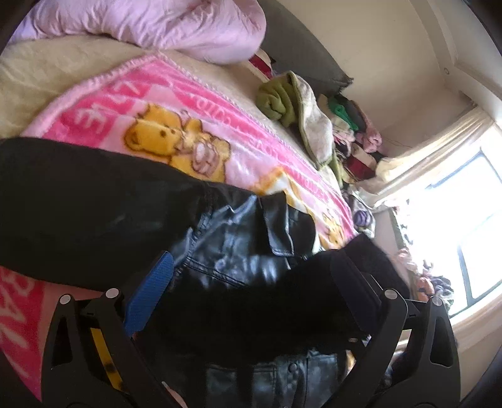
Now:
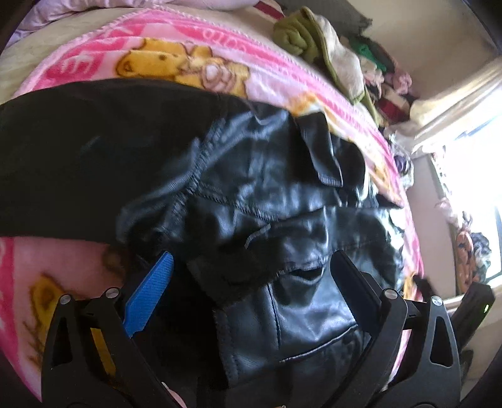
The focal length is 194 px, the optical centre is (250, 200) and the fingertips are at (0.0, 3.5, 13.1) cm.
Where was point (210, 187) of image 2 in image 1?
[197, 262]
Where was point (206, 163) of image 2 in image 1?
[195, 245]
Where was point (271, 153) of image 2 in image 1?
[240, 233]
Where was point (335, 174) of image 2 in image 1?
[287, 247]
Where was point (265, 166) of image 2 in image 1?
[234, 244]
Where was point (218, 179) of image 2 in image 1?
[202, 256]
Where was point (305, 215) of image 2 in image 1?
[260, 279]
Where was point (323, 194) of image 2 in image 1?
[275, 261]
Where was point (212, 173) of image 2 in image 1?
[199, 252]
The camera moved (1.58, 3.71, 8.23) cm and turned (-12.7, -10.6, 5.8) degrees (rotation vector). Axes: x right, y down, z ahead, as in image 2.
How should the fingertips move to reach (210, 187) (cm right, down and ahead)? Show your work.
Same point in image 1: (197, 262)
Lens distortion: too large to triangulate
Depth by eye ≈ 15.1 cm
Right of the camera = (x - centre x) × depth / focal length = (210 - 250) × 15.1 / 194 = -3.1 cm
Down from the camera = (y - centre y) × depth / focal length = (187 - 200) × 15.1 / 194 = -1.0 cm
From the fingertips = (right, down, depth) - fingertips = (-3.1, -1.0, 15.1) - (0.0, 3.5, 13.1) = (-3.1, -4.5, 2.0) cm
Is that point where the fingertips would close? no
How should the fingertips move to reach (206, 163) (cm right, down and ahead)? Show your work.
Same point in image 1: (195, 245)
Lens distortion: too large to triangulate
Depth by eye ≈ 15.3 cm
Right of the camera ≈ -3.6 cm
Down from the camera ≈ -3.0 cm
From the fingertips = (right, down, depth) - fingertips = (-3.6, -3.0, 15.3) - (0.0, 3.5, 13.1) = (-3.6, -6.5, 2.2) cm
Is that point where the fingertips would close? no
